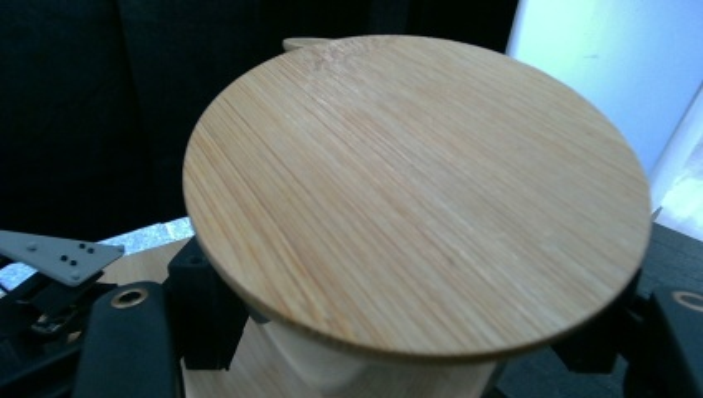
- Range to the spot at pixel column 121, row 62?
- 39.1 in.
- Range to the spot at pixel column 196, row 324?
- 3.3 in.
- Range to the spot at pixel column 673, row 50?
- 49.6 in.
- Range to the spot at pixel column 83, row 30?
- 35.8 in.
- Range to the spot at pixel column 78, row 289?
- 10.6 in.
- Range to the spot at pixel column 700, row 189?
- 95.8 in.
